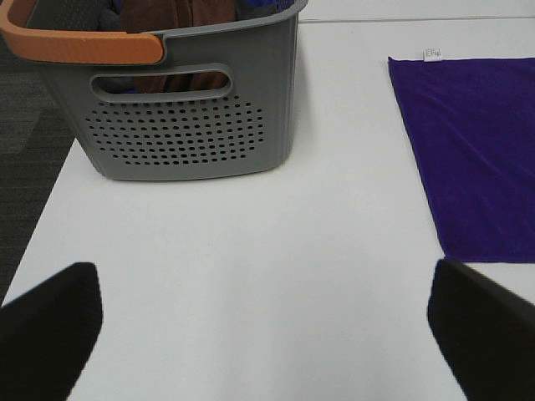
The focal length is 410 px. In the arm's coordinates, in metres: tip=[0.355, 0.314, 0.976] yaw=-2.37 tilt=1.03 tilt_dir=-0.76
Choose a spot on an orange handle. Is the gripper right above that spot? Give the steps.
Orange handle: at (79, 46)
Where the gripper would land: below the image
Error right in the image ~ -0.140 m
Error up in the image ~ 0.222 m
Image right, in the arm's axes = (cos(yaw), sin(yaw)) = (cos(-2.37), sin(-2.37)) = (-0.717, -0.697)
Image up, in the arm's axes = (-sin(yaw), cos(yaw)) = (0.697, -0.717)
Move = error right * image right + error up * image up = -0.140 * (-0.717, -0.697) + 0.222 * (0.697, -0.717) = (0.255, -0.062) m
New position = tip + move = (0.355, 0.314) + (0.255, -0.062) = (0.610, 0.252) m
Distance to move = sqrt(0.255**2 + (-0.062)**2) = 0.262 m
Lined up (within 0.02 m)? 0.262 >= 0.02, so no
